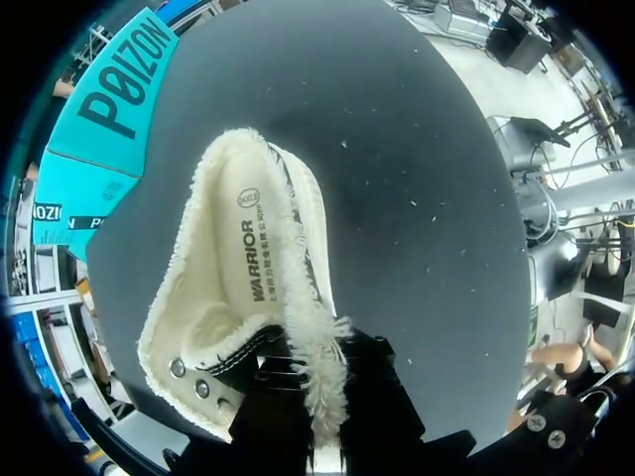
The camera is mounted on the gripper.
Find the distance between the insole @ column 253, row 258 and the camera. Report lengths in centimeters.

11.8

Find the distance between the spot at pixel column 246, row 294 and the camera. Report lengths in centimeters.

11.6

Find the distance between the spot at pixel column 479, row 292 and the camera. Report lengths in centimeters.

13.0

Find the distance between the spot at pixel column 441, row 331 and the camera. Report lengths in centimeters.

13.4

Find the distance between the spot at pixel column 380, row 120 and the camera. Report lengths in centimeters.

14.2

Find the distance between the spot at pixel column 369, row 93 and the camera. Report lengths in centimeters.

14.3

